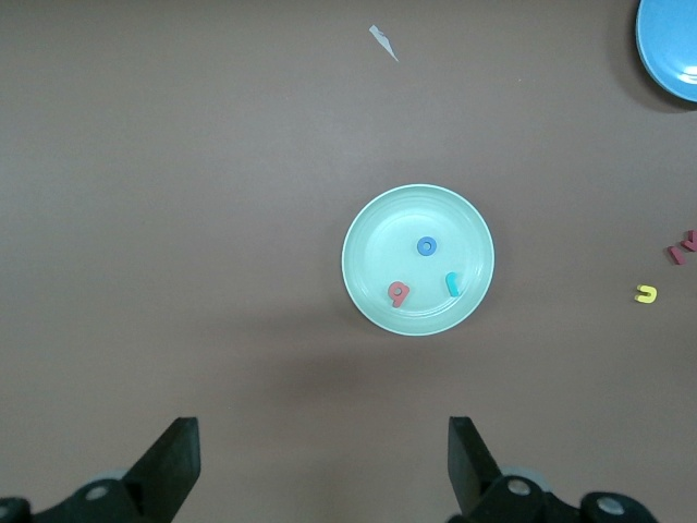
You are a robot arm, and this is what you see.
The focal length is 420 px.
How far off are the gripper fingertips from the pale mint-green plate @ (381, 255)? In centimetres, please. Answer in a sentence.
It measures 41.0 centimeters.
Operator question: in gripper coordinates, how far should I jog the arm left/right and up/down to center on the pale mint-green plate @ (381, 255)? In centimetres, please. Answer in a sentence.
It's 4.9 centimeters right and 4.1 centimeters up.
